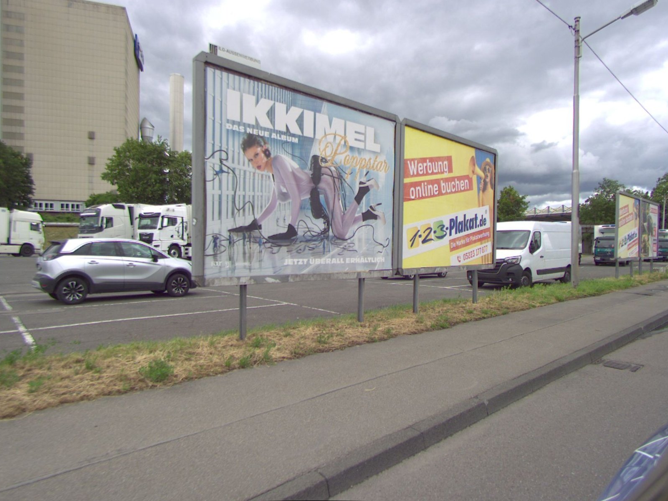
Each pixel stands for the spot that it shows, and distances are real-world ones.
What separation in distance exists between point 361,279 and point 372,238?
27.6 inches

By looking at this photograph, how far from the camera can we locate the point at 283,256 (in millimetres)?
5859

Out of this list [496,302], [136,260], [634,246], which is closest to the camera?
[496,302]

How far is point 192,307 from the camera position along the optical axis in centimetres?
925

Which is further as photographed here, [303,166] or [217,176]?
[303,166]

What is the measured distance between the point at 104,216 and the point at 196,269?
27043 millimetres

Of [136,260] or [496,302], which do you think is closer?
[496,302]

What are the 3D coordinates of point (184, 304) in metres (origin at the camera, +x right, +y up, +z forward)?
(-3.54, -1.24, 9.69)

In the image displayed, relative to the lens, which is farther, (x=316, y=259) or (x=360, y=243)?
(x=360, y=243)

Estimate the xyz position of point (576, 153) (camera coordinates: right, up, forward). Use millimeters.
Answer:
(7581, 2908, 13287)

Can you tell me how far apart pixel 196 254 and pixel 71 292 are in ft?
22.0

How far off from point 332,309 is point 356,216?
3.27 meters

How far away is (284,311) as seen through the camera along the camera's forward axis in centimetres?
900

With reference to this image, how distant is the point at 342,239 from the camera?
6.59 metres

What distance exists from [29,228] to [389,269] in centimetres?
3954

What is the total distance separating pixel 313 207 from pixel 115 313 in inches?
195

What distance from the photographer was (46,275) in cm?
929

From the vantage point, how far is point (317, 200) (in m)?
6.24

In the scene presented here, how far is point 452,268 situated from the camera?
345 inches

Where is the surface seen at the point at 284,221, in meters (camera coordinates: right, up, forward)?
(-0.71, 0.40, 5.85)

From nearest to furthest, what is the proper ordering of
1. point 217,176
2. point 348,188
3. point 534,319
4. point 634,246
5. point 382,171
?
1. point 217,176
2. point 348,188
3. point 382,171
4. point 534,319
5. point 634,246

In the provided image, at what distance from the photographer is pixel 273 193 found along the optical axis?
18.8 feet

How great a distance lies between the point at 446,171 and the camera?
28.1ft
